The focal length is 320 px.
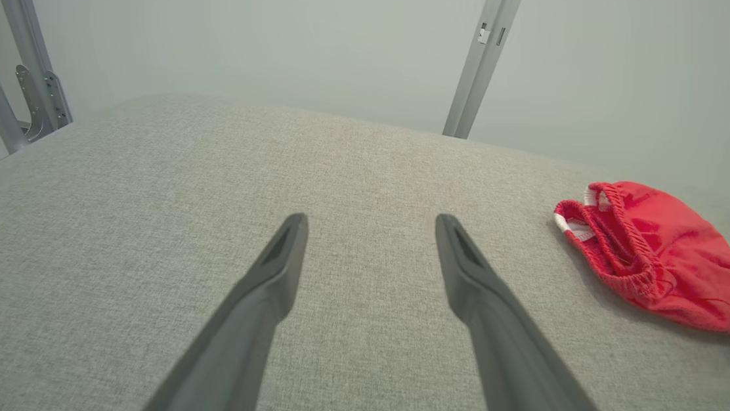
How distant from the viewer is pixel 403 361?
179 millimetres

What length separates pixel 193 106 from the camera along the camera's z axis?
1.244 ft

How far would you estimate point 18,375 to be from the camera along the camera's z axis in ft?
0.458

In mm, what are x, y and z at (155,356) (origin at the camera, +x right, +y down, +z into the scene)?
(-107, 77, 159)

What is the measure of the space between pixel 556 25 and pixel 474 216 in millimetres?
516

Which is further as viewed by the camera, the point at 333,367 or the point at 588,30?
the point at 588,30

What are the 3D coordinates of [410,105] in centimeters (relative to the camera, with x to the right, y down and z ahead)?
(9.7, -21.0, 67.3)

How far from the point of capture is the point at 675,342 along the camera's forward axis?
21.6 centimetres

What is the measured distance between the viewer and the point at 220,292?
0.190 meters

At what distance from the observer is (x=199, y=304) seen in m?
0.182

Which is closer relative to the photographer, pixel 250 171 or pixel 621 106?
pixel 250 171

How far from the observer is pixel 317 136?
1.198ft

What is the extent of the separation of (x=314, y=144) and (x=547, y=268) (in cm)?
25.0

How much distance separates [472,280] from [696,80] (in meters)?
0.873

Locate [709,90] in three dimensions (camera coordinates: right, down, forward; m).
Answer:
(0.707, -0.237, 0.620)

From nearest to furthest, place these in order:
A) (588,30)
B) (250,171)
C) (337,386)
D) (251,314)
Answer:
1. (251,314)
2. (337,386)
3. (250,171)
4. (588,30)

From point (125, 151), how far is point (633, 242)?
42.4cm

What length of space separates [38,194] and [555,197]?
1.514 feet

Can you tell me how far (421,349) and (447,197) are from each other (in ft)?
0.516

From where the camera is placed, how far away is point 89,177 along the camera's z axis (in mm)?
248

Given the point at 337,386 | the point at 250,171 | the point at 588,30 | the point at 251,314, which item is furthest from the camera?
the point at 588,30

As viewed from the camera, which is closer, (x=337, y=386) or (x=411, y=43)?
(x=337, y=386)

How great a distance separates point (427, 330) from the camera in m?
0.194
